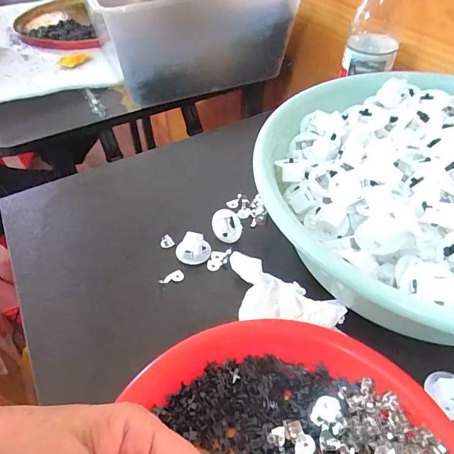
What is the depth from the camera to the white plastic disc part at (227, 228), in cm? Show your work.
Edge pixels: (227, 208), (227, 243)
Real size across the view ≈ 3.4 cm
Size in pixels = 243 - 208 = 35 px
Focal length ≈ 380 px
Depth = focal length · real size / size in pixels = 380 · 3.4 / 35 = 36.9 cm
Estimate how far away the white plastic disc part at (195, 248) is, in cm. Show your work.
Edge pixels: (175, 250), (211, 250)
Real size across the view ≈ 3.4 cm
Size in pixels = 211 - 175 = 36 px
Depth = focal length · real size / size in pixels = 380 · 3.4 / 36 = 35.9 cm
